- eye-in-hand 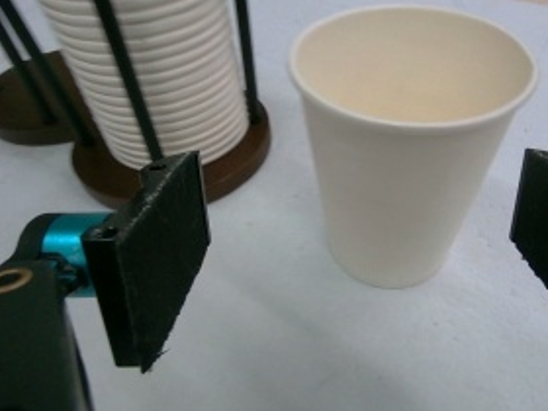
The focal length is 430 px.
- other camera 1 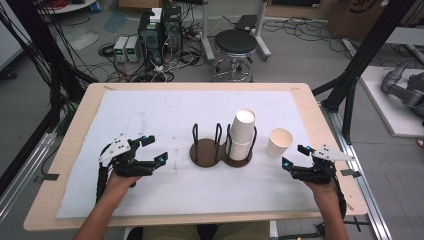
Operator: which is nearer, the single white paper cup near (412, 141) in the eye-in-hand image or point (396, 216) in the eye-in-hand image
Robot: the single white paper cup near (412, 141) in the eye-in-hand image
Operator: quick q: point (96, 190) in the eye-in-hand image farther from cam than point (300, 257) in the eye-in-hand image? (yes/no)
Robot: yes
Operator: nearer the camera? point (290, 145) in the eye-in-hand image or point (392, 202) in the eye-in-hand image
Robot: point (392, 202) in the eye-in-hand image
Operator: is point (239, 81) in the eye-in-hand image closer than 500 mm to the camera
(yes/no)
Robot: yes
